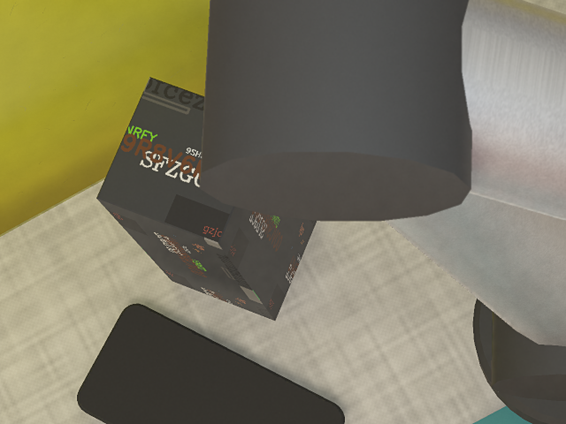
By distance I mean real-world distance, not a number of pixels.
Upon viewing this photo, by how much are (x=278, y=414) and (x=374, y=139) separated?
1.883ft

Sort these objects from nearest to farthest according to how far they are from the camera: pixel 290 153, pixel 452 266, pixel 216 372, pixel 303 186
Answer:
1. pixel 290 153
2. pixel 303 186
3. pixel 452 266
4. pixel 216 372

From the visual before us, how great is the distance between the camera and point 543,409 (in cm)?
112.0

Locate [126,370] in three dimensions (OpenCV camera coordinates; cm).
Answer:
(-9.7, 9.8, 119.1)

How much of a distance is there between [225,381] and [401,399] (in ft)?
0.36

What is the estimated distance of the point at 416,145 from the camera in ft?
2.04

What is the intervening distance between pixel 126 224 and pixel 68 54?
127 millimetres

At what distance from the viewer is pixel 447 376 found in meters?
1.17

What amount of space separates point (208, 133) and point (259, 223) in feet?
1.38

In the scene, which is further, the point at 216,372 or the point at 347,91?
the point at 216,372

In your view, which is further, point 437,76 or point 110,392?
point 110,392

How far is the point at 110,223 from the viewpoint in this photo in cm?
122.5

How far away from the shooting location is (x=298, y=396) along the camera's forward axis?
1.17 m

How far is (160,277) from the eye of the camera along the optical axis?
3.974 ft

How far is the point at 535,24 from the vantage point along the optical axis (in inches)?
26.36

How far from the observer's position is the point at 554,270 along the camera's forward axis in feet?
2.89

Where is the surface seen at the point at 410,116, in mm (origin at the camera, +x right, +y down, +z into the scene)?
(41, -31, 623)
